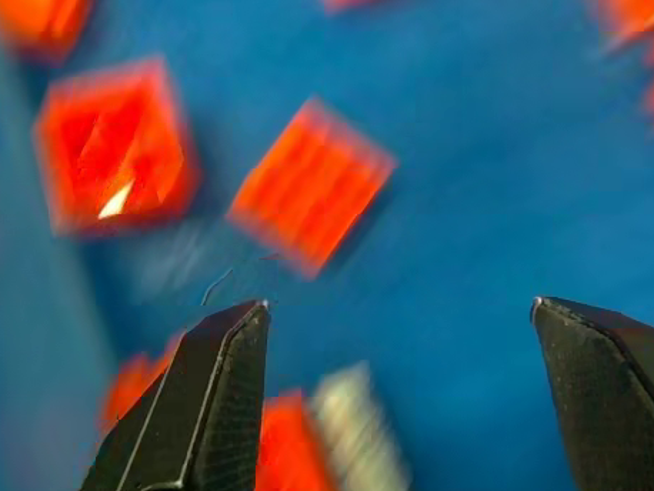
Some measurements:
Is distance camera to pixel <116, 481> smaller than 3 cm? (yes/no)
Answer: no
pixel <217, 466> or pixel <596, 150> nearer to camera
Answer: That would be pixel <217, 466>.
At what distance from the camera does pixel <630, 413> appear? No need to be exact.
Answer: It's roughly 7 cm from the lens.
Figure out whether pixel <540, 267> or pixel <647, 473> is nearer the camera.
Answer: Pretty sure it's pixel <647, 473>.
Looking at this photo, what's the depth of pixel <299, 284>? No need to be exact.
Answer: It's 16 cm away.
